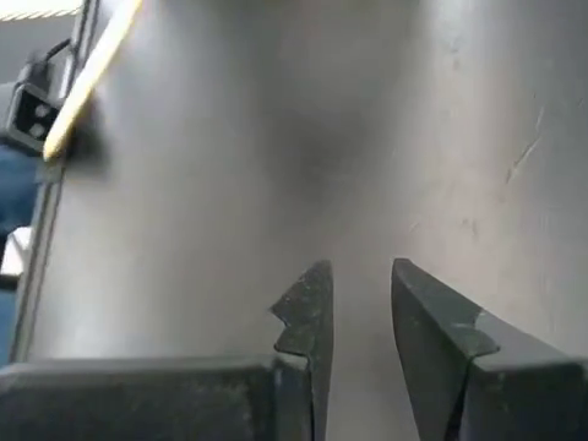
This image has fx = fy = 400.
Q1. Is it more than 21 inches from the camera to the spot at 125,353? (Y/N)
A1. N

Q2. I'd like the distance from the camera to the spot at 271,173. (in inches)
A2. 11.7

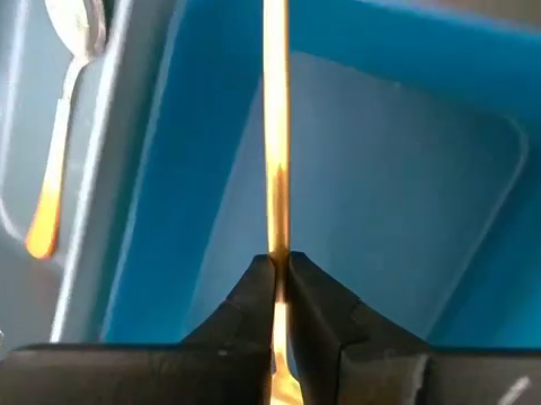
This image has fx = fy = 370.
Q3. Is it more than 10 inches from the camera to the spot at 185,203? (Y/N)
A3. N

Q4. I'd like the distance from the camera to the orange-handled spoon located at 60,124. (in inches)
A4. 7.5

